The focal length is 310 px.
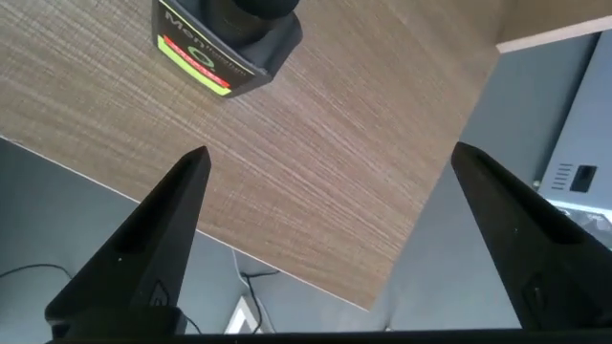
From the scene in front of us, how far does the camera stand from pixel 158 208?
3.51 inches

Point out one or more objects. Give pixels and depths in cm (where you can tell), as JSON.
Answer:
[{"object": "black pump bottle", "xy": [225, 43], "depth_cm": 15.1}, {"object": "counter", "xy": [316, 163]}]

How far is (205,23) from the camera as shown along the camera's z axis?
14.4cm

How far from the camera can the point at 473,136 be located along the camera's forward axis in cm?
139.3

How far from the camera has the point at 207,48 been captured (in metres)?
0.16

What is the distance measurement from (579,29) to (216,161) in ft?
1.19

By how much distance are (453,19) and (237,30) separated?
0.894 feet

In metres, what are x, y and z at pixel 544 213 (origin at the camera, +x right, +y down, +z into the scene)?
(0.066, 0.012, 0.085)

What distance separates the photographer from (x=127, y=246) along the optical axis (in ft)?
0.26

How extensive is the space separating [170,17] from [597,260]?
0.600ft

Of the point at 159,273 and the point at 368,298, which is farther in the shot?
the point at 368,298

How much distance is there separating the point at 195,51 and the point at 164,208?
11.7cm

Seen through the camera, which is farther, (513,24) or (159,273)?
(513,24)

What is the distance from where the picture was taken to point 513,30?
345mm

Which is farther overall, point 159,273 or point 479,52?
point 479,52

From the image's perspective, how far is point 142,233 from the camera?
82 mm

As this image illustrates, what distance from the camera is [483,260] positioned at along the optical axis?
157.7 centimetres

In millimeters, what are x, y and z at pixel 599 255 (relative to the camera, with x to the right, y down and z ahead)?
(70, 21, 73)
